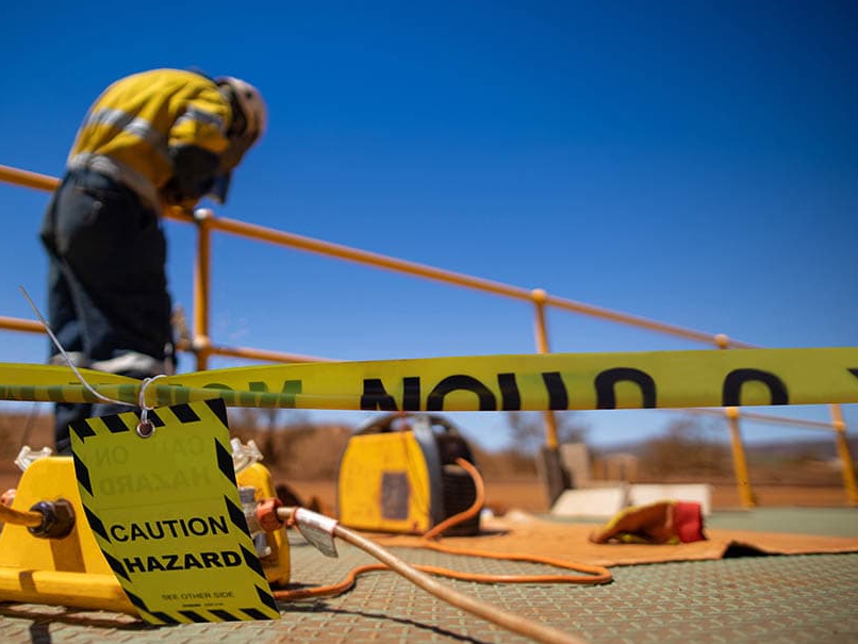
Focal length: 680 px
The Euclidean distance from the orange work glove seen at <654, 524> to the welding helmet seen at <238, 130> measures 1419 mm.
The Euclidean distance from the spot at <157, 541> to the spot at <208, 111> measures 1141 mm.
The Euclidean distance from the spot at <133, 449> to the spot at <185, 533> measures 105 mm.
